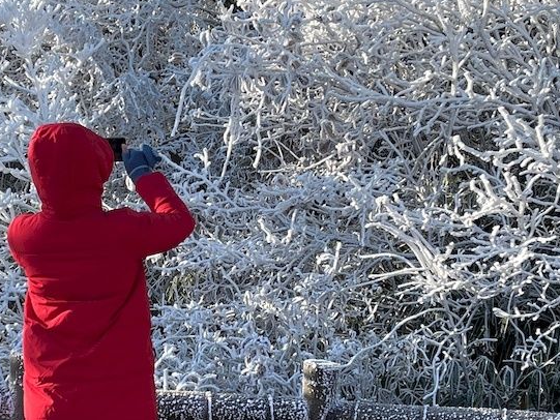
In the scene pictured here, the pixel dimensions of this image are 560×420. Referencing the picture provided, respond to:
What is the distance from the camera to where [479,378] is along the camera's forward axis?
28.9 feet

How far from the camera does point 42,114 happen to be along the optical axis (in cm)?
975

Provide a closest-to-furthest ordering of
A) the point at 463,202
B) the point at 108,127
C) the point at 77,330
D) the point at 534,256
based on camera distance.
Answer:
the point at 77,330 < the point at 534,256 < the point at 463,202 < the point at 108,127

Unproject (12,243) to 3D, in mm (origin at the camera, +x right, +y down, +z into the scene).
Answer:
(-701, 88, 5754)

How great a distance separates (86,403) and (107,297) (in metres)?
0.28

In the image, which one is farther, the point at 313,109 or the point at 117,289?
the point at 313,109

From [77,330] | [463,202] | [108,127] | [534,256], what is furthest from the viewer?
[108,127]

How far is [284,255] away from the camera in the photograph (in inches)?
374

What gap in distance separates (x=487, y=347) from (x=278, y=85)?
165 cm

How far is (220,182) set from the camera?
10.4 m

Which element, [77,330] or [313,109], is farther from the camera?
[313,109]

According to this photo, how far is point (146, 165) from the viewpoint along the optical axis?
238 inches

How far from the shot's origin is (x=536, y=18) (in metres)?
9.22

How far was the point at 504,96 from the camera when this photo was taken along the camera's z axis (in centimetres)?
934

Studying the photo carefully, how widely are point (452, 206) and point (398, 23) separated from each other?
2.77 feet

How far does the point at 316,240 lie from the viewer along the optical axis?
31.5 feet

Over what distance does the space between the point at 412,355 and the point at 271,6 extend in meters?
1.90

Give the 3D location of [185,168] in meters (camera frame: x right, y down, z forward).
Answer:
(-0.48, -0.21, 11.13)

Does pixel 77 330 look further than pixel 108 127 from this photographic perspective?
No

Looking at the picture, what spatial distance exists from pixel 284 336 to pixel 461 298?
777 mm

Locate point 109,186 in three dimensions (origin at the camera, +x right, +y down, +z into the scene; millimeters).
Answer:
(-820, -112, 10547)

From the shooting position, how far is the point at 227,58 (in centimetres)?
1009

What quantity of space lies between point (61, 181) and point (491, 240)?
332cm
